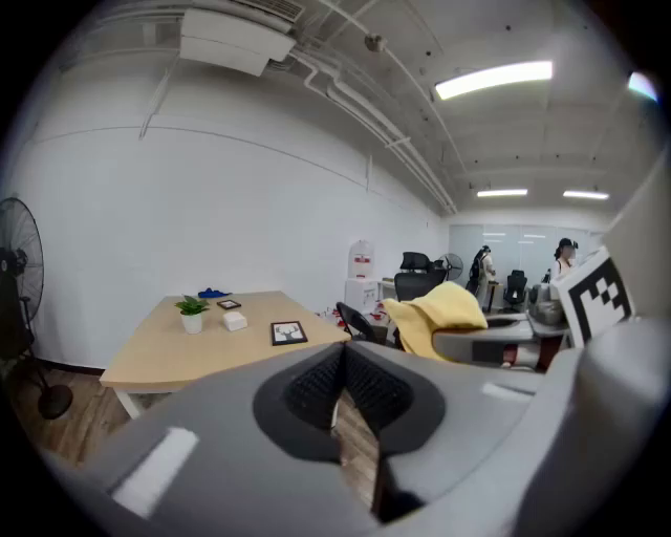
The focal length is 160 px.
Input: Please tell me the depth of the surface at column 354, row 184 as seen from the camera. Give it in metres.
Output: 1.970 m
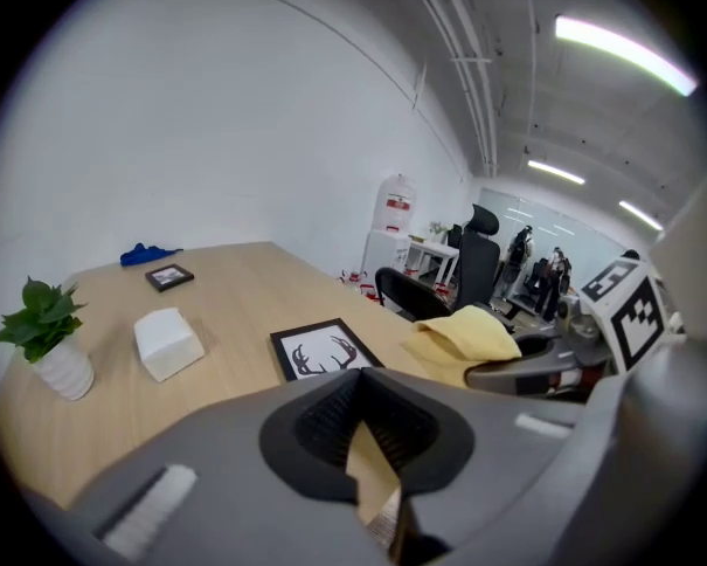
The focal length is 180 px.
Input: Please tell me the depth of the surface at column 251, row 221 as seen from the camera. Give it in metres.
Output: 0.791 m
